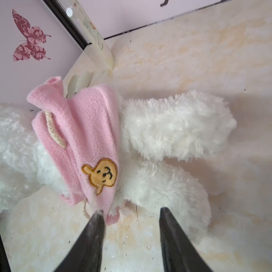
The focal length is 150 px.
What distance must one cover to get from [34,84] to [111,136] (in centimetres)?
69.5

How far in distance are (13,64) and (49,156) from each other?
26.05 inches

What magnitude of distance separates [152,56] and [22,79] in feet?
1.834

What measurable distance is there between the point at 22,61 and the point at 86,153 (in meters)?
0.697

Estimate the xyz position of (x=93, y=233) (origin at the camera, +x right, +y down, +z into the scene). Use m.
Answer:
(-0.020, 0.043, 0.074)

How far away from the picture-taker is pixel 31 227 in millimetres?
341

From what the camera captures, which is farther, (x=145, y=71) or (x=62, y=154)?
(x=145, y=71)

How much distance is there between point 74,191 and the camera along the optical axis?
0.151m

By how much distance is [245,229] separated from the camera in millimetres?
175

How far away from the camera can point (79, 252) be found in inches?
2.52

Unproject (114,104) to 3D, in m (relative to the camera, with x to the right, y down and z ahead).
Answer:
(-0.021, -0.029, 0.145)

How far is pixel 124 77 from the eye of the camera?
42.8 cm

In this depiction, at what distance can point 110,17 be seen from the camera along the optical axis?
58.5 cm

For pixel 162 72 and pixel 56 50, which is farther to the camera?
pixel 56 50

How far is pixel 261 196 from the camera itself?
7.09 inches

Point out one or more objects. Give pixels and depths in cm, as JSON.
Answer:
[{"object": "pink hoodie", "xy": [88, 131], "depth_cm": 14.1}, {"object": "legs", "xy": [173, 125], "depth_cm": 14.0}]

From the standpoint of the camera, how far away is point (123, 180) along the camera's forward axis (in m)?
0.163

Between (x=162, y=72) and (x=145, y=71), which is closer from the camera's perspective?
(x=162, y=72)
